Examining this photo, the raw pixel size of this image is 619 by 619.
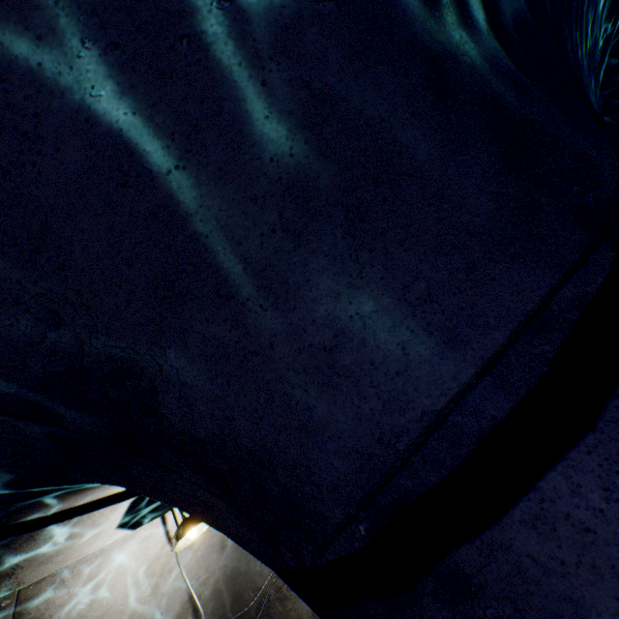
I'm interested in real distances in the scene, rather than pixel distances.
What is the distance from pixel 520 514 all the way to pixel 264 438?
0.62m

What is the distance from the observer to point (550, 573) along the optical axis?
64 cm

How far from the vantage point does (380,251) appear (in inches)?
30.9

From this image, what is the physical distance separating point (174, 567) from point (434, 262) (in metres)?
5.53

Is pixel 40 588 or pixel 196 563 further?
pixel 196 563

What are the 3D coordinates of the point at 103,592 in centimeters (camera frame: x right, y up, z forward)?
(-236, -324, 354)

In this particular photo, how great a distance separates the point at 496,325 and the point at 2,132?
4.01 feet

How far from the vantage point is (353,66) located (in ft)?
2.70

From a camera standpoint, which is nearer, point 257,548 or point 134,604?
point 257,548

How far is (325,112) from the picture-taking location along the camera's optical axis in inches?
31.6

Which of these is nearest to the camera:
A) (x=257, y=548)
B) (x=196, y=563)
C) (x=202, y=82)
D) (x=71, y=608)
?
(x=202, y=82)

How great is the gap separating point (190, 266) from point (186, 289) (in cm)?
6

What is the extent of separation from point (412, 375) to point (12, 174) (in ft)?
3.49

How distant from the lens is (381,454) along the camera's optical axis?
769 mm

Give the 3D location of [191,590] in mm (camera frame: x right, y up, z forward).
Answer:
(-1597, -3819, 4207)

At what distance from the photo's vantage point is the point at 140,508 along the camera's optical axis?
131 inches

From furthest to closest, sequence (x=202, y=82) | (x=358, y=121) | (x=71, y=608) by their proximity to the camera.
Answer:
(x=71, y=608), (x=358, y=121), (x=202, y=82)

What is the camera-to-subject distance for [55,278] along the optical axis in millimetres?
803

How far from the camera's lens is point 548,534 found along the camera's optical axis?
2.14ft

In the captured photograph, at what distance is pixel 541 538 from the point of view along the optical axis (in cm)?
65

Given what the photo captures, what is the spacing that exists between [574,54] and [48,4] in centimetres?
382

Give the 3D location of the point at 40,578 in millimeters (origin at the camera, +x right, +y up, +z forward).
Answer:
(-2466, -2466, 2834)

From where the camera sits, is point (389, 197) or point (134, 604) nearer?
point (389, 197)
